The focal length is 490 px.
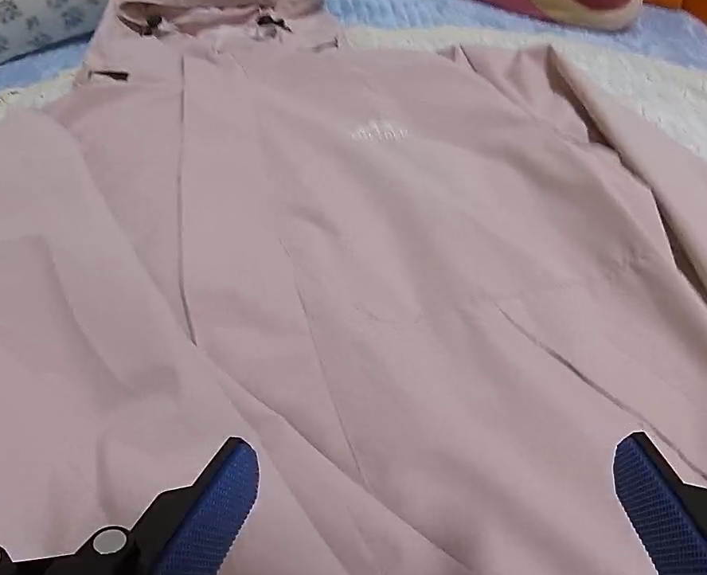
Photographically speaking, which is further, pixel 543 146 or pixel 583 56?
pixel 583 56

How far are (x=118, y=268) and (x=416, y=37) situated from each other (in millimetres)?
438

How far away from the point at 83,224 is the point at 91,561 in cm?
26.2

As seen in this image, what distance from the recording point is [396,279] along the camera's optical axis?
10.19 inches

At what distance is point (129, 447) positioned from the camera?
0.201 m

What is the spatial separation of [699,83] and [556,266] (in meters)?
0.543

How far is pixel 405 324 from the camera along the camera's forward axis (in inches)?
9.52

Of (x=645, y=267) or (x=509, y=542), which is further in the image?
(x=645, y=267)

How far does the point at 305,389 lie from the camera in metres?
0.207

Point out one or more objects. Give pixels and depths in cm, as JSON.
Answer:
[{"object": "pink hooded jacket", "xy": [396, 255], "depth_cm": 27.0}]

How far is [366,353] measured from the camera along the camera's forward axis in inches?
8.91

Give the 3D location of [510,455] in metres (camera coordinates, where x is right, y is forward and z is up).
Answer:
(0.069, 0.202, -0.075)

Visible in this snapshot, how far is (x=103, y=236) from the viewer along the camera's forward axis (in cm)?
27.1

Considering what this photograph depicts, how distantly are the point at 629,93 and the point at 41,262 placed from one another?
0.591 metres

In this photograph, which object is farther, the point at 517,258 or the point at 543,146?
the point at 543,146

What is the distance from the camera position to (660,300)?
0.249 meters

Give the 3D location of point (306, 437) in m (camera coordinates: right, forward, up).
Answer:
(-0.020, 0.194, -0.061)

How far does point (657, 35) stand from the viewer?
716mm
